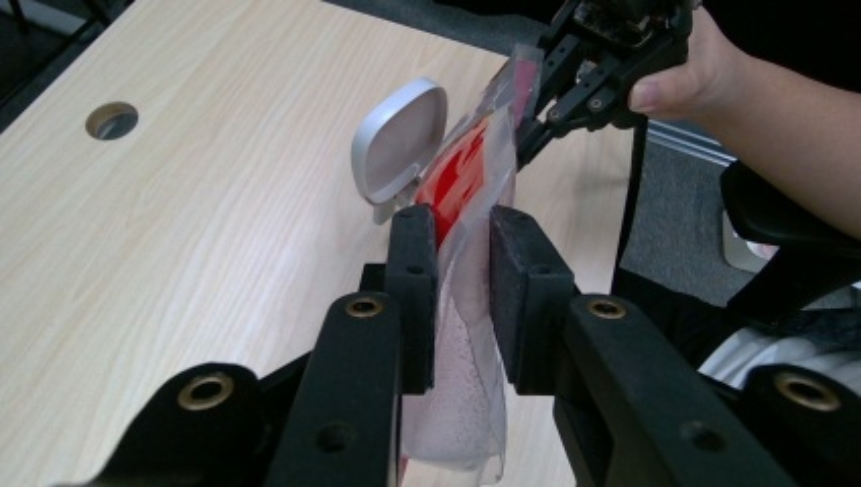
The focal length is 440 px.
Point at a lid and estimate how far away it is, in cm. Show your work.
Pixel: (403, 128)
Edge pixels: (363, 198), (431, 82)
Size in pixels = √((431 - 363)² + (198 - 82)²) = 134 px
Actual size ≈ 7.9 cm
Depth = focal length · actual size / size in pixels = 440 · 7.9 / 134 = 25.9 cm
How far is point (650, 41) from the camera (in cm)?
23.5
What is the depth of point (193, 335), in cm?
35.5
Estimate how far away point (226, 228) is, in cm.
39.8
